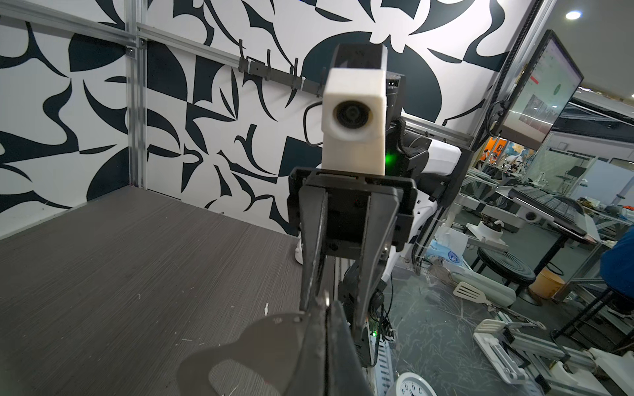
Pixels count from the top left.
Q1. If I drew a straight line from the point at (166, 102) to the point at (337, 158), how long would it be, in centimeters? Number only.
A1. 77.6

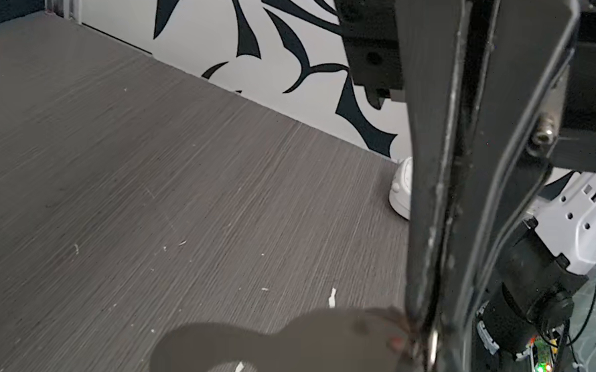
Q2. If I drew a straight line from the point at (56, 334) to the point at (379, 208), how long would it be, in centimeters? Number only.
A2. 36.1

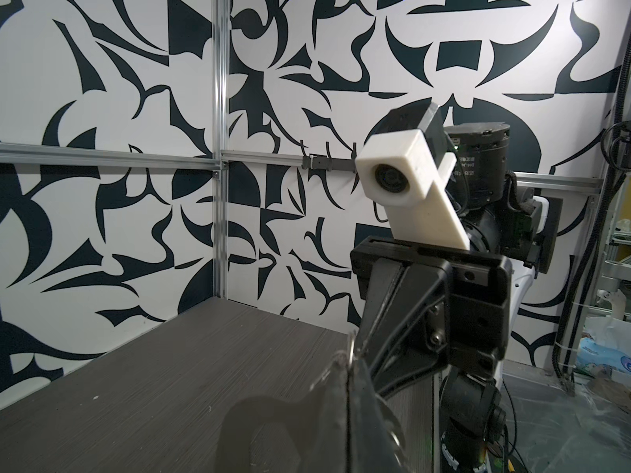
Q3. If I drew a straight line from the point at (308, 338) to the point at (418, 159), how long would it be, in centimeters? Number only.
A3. 68.4

